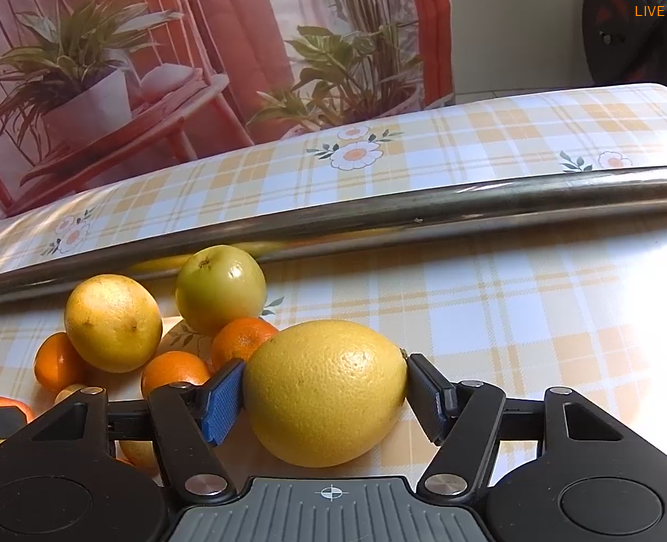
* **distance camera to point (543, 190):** 0.189 meters
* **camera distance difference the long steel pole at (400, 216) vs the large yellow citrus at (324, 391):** 0.091 meters
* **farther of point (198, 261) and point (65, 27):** Point (65, 27)
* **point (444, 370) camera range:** 0.171 meters
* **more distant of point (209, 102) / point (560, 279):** Point (209, 102)
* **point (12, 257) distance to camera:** 0.344 meters
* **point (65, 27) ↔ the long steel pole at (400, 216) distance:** 0.547 meters
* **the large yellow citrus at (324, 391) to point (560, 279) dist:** 0.139 meters
